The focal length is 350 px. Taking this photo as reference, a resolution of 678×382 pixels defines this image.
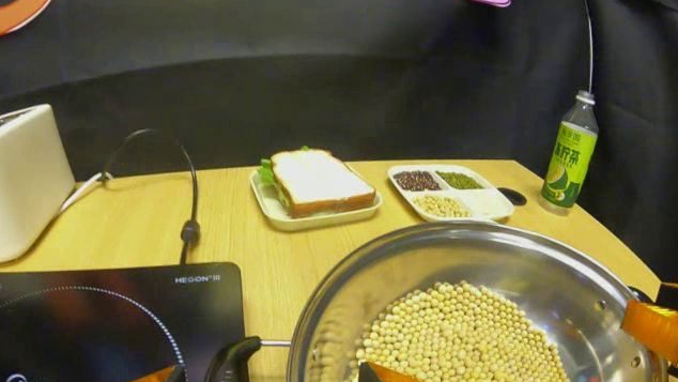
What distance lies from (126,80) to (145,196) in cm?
22.6

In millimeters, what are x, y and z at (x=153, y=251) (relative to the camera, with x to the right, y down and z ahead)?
(-182, 66, 296)

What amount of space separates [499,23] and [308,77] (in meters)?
0.438

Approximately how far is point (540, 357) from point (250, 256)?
0.888ft

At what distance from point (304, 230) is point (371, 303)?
155 mm

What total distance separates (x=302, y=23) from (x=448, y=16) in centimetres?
28.3

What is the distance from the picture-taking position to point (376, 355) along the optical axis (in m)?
0.192

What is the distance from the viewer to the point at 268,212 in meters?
0.372

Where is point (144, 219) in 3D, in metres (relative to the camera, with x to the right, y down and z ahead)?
(-0.228, 0.035, 0.356)

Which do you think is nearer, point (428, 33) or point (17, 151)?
point (17, 151)

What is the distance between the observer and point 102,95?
0.434 meters

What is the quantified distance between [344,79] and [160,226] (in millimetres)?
409

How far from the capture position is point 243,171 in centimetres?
50.8

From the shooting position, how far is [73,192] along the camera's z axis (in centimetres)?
40.4

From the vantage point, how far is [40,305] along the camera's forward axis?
15.9cm

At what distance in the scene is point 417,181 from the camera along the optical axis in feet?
1.433

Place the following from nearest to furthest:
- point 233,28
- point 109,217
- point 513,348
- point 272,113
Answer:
point 513,348 → point 109,217 → point 233,28 → point 272,113

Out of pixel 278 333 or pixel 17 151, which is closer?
pixel 278 333

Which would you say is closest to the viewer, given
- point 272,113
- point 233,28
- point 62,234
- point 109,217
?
point 62,234

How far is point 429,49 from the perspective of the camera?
0.578 meters

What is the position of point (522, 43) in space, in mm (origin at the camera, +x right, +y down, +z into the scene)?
(411, -369, 601)

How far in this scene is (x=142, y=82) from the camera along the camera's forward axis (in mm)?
455
